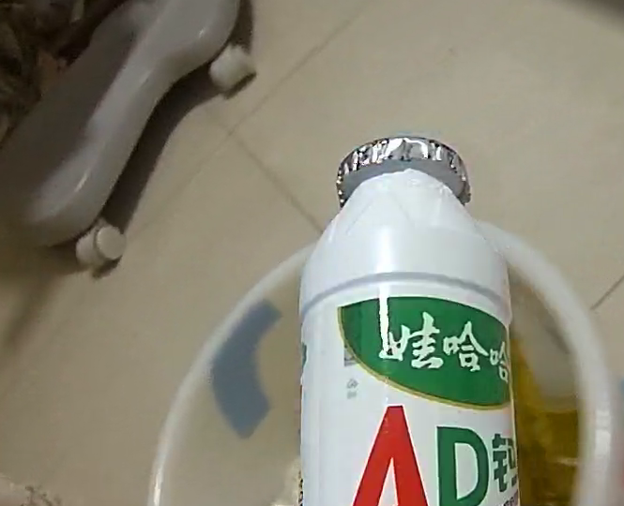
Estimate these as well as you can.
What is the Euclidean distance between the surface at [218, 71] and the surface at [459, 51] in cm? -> 36.3 cm
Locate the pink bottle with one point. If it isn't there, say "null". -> null
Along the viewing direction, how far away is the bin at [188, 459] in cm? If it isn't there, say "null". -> 27.9 cm
